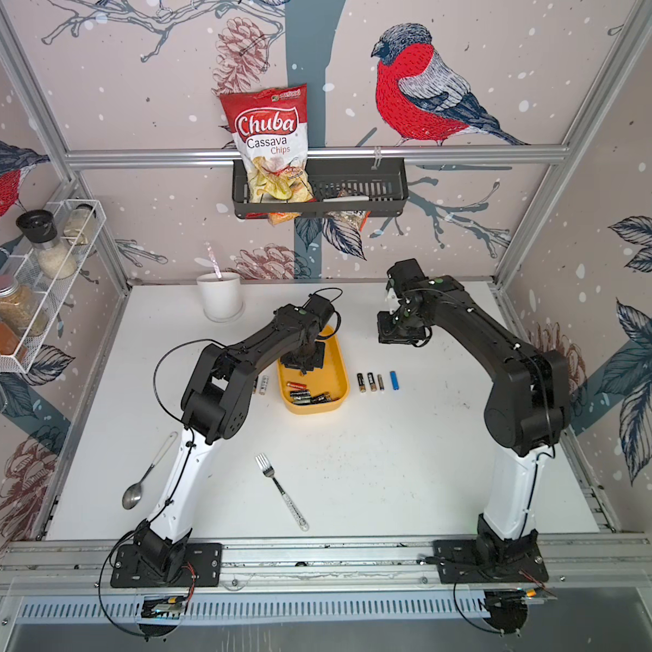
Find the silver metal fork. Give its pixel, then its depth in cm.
(262, 459), 87.5 cm
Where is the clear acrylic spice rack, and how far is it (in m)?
(51, 244), 0.763 m
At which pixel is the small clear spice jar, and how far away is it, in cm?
(77, 225), 85.9 cm
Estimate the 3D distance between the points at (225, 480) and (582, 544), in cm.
72.9
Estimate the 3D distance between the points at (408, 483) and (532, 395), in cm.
39.5
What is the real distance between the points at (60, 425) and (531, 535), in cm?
100.5
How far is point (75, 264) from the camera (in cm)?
83.3
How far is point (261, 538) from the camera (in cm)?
78.1
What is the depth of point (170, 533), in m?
0.634
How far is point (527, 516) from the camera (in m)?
0.616
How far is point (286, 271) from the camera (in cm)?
126.6
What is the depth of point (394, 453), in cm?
89.0
